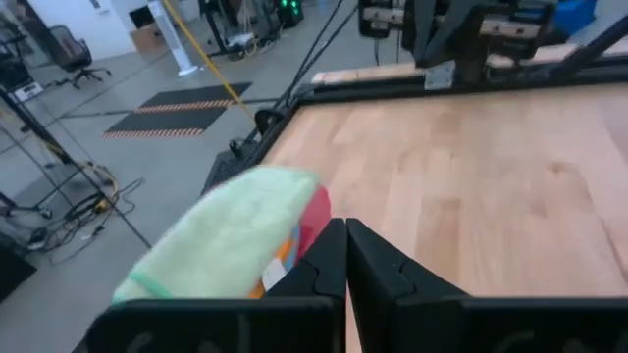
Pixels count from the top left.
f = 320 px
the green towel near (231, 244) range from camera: 0.284 meters
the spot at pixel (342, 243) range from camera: 0.084 meters
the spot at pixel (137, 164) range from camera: 2.714 meters
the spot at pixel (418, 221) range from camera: 0.408 meters
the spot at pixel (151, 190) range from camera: 2.335 meters
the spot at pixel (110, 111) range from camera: 4.050 meters
